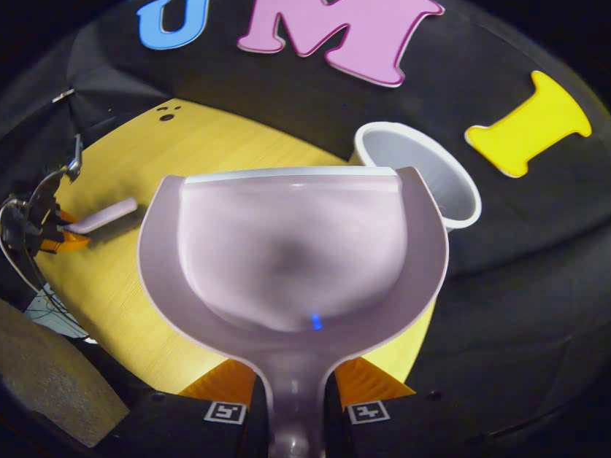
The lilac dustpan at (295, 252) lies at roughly 6.6 inches from the camera.
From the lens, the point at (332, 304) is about 5.9 inches away.
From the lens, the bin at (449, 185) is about 15.1 inches away.
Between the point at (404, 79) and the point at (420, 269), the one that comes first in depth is the point at (420, 269).
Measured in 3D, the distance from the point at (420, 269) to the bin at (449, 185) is 13.5 inches.
